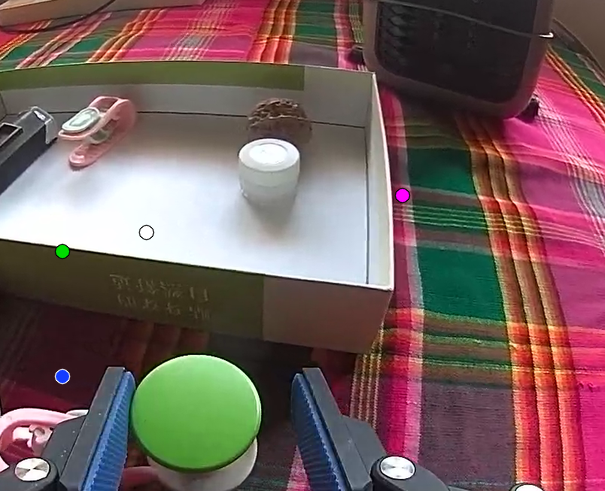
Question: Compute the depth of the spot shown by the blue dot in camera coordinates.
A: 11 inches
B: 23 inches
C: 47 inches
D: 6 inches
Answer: D: 6 inches

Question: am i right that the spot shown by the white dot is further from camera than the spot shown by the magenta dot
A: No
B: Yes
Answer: A: No

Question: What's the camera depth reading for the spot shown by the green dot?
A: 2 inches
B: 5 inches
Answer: B: 5 inches

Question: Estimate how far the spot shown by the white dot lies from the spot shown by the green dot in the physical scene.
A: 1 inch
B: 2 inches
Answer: B: 2 inches

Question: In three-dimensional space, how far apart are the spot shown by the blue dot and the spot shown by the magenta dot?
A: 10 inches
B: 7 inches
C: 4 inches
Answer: B: 7 inches

